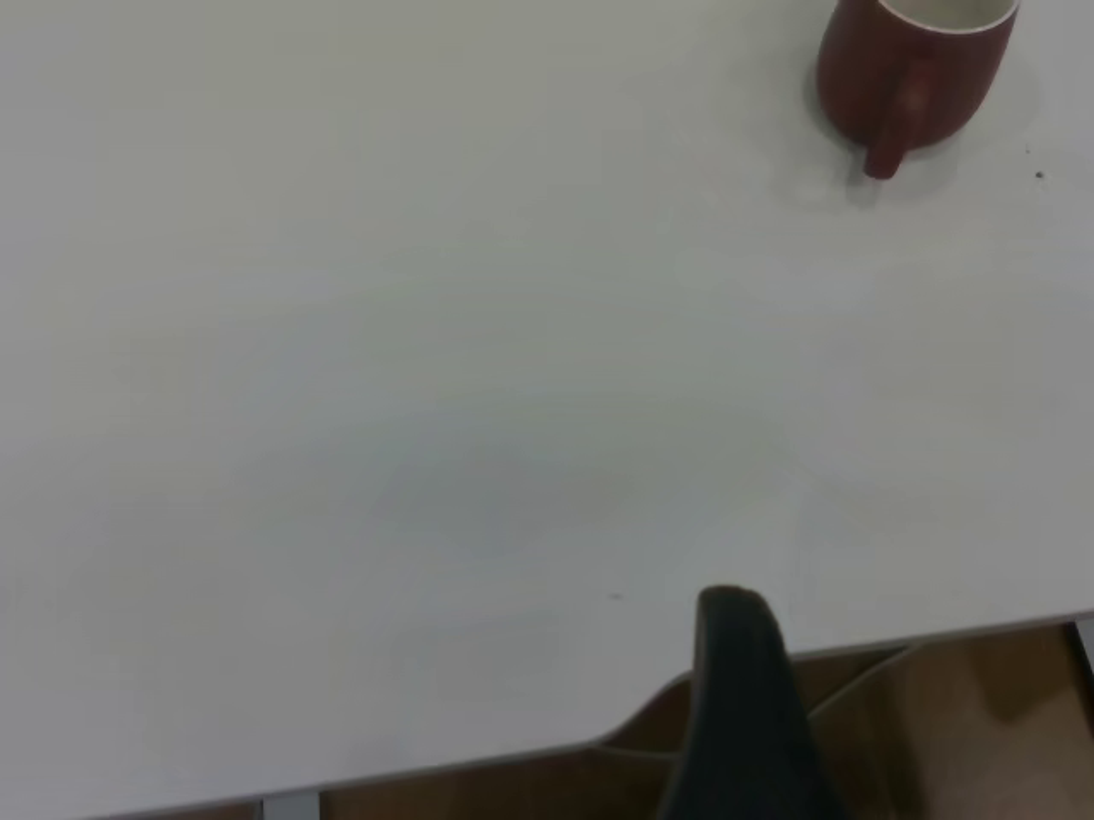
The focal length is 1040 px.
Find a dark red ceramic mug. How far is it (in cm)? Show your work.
Position in the image: (906, 67)
Endpoints: (817, 89), (988, 89)
Apparent size = 988 - 817 = 171 px
Actual size ~ 8.7 cm
Distance from the camera = focal length * actual size / apparent size = 1040 * 8.7 / 171 = 52.9 cm
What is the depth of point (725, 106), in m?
0.590
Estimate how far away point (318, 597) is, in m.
0.465
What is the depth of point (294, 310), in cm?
52.7
